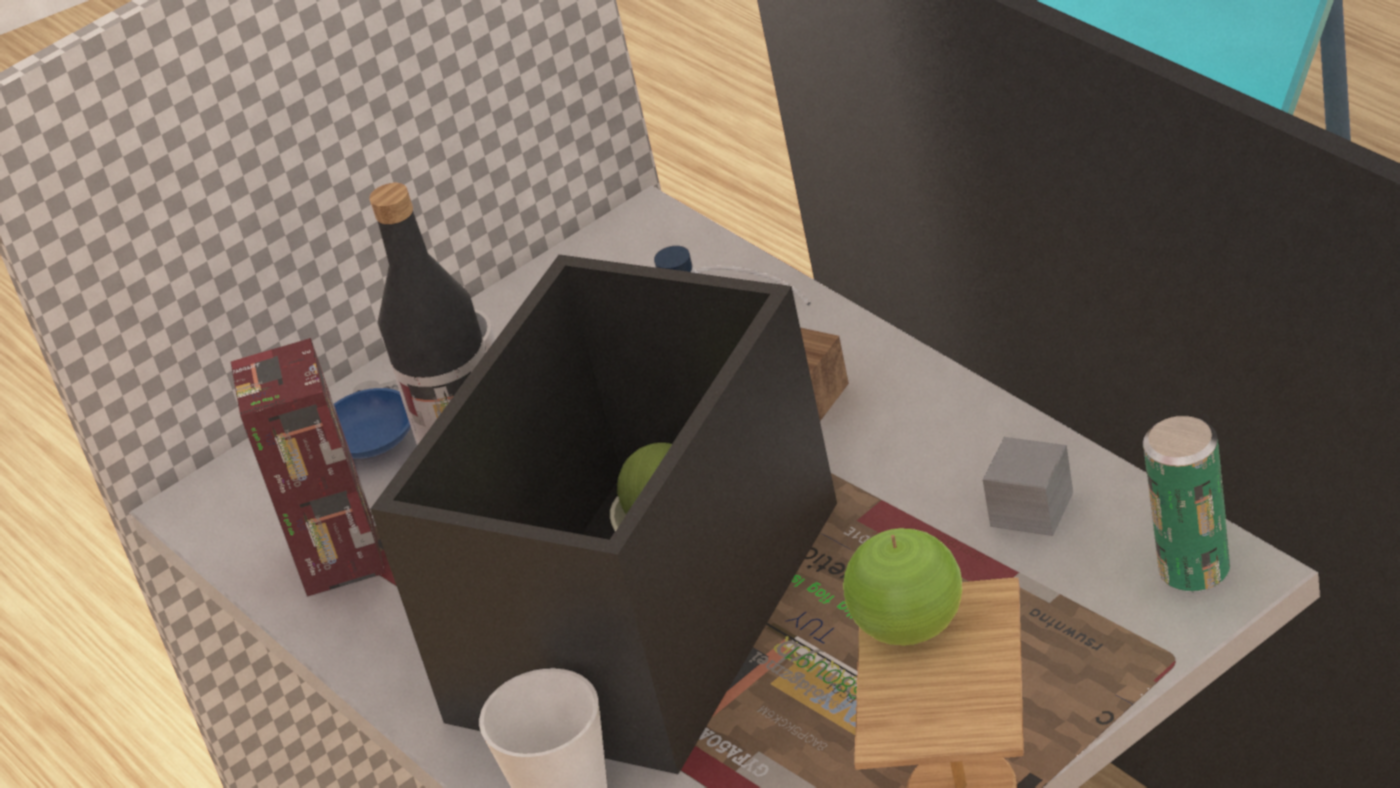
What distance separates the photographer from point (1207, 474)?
7.018 ft

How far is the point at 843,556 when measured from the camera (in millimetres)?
2311

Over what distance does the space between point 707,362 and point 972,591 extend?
33.4 cm

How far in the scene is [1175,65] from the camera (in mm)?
2324

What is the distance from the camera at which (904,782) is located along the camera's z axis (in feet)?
6.947

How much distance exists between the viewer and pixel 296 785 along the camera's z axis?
278.2 cm

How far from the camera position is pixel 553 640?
212.3 centimetres

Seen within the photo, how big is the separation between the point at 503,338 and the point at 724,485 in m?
0.211

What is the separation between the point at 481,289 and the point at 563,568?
656 millimetres

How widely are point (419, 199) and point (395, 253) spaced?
30.4 centimetres

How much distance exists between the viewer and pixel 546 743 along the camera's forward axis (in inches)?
85.30

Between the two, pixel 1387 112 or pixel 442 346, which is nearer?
pixel 442 346

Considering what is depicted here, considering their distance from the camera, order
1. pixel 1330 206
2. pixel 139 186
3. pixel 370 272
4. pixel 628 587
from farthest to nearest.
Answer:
pixel 370 272 > pixel 139 186 > pixel 1330 206 > pixel 628 587

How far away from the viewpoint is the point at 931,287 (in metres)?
2.780

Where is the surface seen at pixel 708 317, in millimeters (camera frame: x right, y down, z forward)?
(6, -58, 2266)

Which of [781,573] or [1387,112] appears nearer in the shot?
[781,573]

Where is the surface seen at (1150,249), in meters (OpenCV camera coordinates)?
(0.372, -0.119, 2.457)

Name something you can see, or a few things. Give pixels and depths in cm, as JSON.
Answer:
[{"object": "bowl", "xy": [372, 421], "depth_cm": 254.7}, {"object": "box", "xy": [307, 466], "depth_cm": 231.4}]
